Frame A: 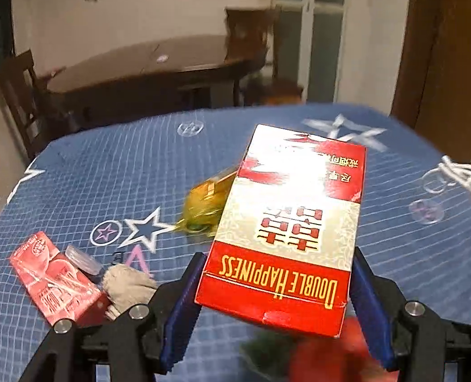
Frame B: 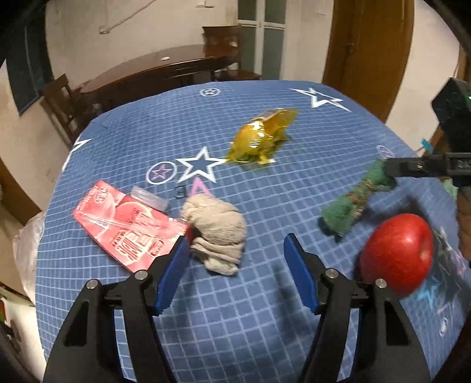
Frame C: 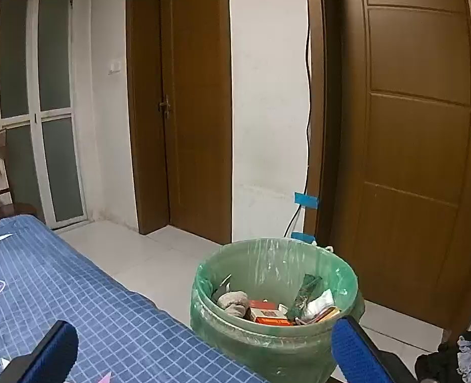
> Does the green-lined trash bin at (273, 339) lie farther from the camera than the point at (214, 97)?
no
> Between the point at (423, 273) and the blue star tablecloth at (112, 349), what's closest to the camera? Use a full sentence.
Of the point at (423, 273) and the blue star tablecloth at (112, 349), the lower depth value goes to the blue star tablecloth at (112, 349).
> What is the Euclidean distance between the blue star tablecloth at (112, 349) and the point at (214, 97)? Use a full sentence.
Taking depth into account, the blue star tablecloth at (112, 349) and the point at (214, 97) are 1870 millimeters apart.
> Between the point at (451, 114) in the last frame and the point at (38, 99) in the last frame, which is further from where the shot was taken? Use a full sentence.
When the point at (38, 99) in the last frame and the point at (451, 114) in the last frame are compared by camera distance, the farther is the point at (38, 99) in the last frame.
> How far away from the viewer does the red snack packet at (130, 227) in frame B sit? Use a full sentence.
The estimated depth of the red snack packet at (130, 227) in frame B from the camera is 129 millimeters.
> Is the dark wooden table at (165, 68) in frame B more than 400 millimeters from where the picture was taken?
yes
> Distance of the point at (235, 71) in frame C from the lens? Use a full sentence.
The point at (235, 71) in frame C lies at roughly 1537 millimeters from the camera.
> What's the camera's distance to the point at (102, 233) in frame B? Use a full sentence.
The image puts the point at (102, 233) in frame B at a depth of 124 millimeters.
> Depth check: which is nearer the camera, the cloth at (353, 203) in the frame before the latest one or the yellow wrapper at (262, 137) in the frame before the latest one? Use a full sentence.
Between the cloth at (353, 203) in the frame before the latest one and the yellow wrapper at (262, 137) in the frame before the latest one, the one that comes first in depth is the cloth.
